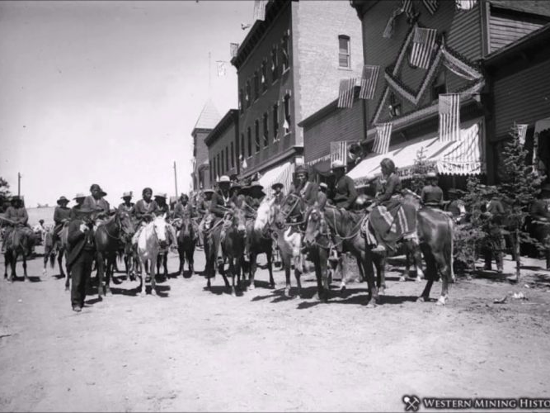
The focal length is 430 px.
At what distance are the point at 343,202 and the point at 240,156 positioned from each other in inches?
1214

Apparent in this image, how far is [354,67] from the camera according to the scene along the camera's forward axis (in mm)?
28649

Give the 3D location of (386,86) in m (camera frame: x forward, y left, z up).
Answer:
(20.61, -5.43, 5.85)

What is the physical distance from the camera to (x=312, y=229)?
8.61 metres

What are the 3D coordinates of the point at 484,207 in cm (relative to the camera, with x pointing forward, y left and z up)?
(1139, -567, -3)

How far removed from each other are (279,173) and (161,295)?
59.3ft

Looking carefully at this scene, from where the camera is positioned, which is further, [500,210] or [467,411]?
[500,210]

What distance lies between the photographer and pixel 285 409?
4225 mm

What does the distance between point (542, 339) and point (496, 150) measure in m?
9.98

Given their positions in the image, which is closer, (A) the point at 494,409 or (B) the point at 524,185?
(A) the point at 494,409

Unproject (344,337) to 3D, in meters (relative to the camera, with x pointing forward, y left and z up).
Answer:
(6.54, -1.07, -2.02)

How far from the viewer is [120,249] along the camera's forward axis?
1345 cm

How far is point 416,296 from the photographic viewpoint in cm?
923

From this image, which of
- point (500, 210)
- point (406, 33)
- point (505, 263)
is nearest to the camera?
point (500, 210)

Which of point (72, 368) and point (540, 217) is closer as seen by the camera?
point (72, 368)

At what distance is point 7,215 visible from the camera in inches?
617

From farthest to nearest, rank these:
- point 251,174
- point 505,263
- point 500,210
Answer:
point 251,174 > point 505,263 > point 500,210

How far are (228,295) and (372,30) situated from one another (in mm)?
17109

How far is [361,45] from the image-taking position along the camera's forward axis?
2903cm

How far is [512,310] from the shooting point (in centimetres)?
780

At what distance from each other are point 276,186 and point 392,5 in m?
14.8

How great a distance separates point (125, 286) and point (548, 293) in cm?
1128

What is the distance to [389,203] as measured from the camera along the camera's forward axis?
8.75 m
